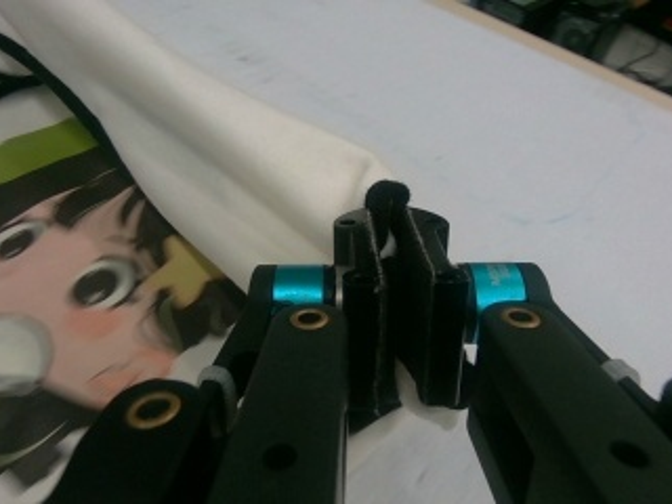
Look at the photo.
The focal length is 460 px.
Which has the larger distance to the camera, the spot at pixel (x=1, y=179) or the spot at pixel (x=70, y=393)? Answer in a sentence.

The spot at pixel (x=1, y=179) is more distant.

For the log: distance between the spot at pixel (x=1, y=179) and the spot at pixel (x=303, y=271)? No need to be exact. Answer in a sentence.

The distance is about 0.19 m.

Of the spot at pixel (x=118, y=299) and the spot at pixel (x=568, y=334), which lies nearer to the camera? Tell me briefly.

The spot at pixel (x=568, y=334), I think.

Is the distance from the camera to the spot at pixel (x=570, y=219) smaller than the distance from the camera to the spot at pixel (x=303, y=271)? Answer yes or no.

no

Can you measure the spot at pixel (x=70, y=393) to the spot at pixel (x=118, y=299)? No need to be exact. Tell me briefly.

Looks like 0.04 m.

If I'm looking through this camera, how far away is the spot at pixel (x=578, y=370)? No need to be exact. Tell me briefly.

About 0.06 m.

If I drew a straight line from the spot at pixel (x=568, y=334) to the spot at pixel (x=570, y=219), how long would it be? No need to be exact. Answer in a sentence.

My estimate is 0.19 m.

